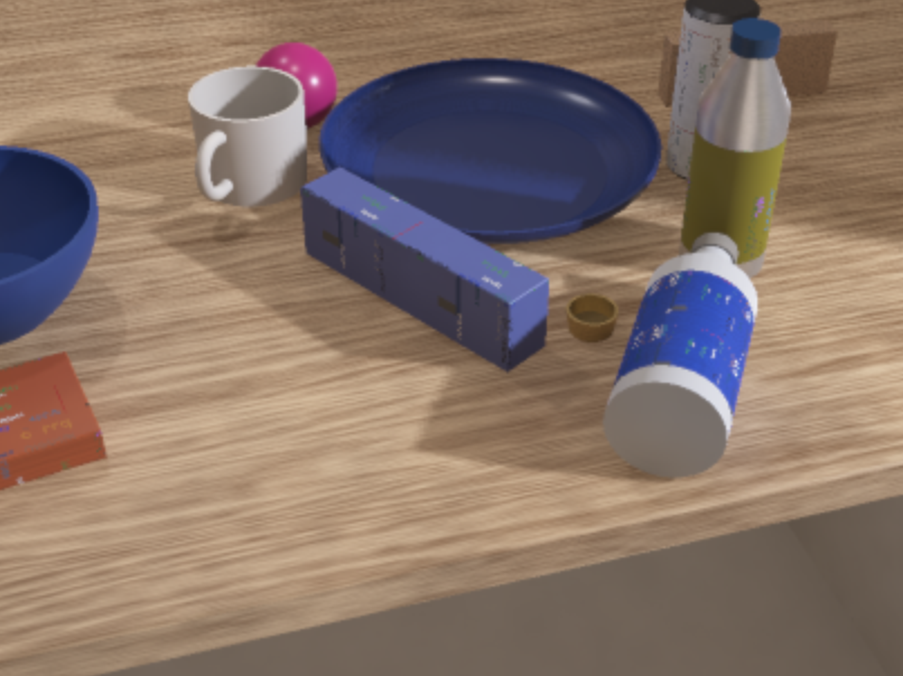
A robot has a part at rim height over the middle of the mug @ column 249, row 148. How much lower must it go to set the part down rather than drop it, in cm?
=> 7
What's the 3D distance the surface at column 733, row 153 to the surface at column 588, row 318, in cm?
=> 14
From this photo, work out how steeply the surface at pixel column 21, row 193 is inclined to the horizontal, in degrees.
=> 65
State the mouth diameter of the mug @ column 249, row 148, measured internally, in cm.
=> 8
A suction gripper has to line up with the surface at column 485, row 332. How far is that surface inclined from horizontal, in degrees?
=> 90
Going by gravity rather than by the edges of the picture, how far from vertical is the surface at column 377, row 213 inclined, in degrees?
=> 89
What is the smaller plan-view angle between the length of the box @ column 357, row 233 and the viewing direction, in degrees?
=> 46
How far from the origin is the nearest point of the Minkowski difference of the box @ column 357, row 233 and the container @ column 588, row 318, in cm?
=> 2
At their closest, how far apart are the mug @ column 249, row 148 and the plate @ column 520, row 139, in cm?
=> 1
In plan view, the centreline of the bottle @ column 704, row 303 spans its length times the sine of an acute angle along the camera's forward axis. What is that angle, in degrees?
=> 73
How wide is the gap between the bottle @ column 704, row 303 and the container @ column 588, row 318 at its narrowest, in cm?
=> 2
